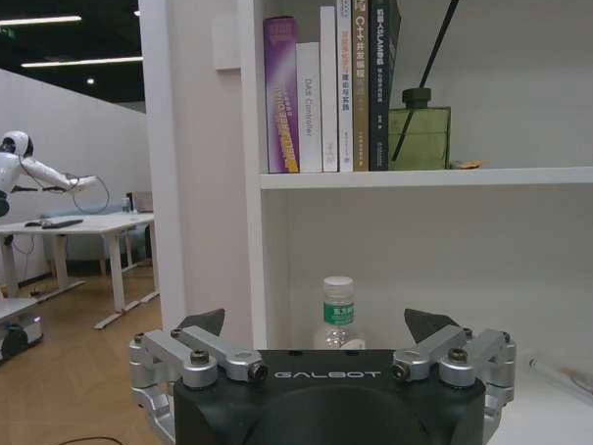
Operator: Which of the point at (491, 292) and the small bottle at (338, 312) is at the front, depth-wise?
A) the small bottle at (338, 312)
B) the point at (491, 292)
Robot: A
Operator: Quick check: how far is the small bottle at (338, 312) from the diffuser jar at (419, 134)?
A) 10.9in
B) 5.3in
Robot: A
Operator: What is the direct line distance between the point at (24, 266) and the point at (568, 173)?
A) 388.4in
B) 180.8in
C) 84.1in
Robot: B
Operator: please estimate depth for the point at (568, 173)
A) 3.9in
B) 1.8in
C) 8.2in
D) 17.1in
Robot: D
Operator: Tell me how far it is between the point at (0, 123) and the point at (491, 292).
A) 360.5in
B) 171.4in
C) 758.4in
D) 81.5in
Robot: B
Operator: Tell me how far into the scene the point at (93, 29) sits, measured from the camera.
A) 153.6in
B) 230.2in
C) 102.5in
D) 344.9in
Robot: B
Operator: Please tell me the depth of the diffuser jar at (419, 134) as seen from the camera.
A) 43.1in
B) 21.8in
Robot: B
